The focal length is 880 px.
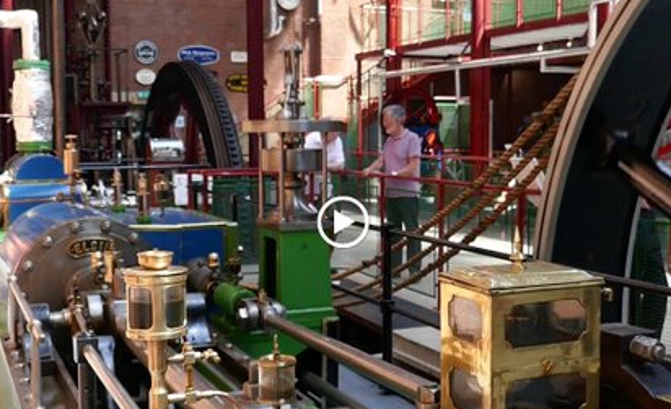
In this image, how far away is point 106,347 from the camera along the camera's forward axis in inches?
109

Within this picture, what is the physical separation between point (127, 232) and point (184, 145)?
911 centimetres

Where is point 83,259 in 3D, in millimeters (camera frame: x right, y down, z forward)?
(-996, 219, 3459)

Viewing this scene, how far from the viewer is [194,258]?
3.96 m

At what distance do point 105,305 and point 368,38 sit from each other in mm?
15160

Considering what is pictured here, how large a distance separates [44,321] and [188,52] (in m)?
14.1

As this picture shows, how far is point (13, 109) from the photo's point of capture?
21.5ft

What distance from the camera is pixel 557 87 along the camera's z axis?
18011mm

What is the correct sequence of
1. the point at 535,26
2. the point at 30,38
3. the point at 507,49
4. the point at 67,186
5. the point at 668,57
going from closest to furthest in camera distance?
the point at 668,57
the point at 67,186
the point at 30,38
the point at 535,26
the point at 507,49

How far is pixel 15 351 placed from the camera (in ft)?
10.8

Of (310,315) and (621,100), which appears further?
(310,315)

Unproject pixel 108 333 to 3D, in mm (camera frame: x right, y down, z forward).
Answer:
(-755, 427, 2901)

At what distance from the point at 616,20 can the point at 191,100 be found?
8.41 m

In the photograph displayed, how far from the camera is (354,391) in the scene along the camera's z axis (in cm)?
429

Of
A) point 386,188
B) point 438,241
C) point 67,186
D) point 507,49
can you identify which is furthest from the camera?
point 507,49

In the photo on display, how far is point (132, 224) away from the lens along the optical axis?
4035mm

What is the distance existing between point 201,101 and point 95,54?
4.08m

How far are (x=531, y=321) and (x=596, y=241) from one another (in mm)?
2121

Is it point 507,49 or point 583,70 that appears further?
point 507,49

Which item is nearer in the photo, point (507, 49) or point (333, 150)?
point (333, 150)

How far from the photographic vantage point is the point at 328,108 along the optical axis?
17220mm

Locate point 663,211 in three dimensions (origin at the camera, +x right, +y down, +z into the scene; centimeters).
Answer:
(101, 2, 277)

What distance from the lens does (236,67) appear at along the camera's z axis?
56.7 ft
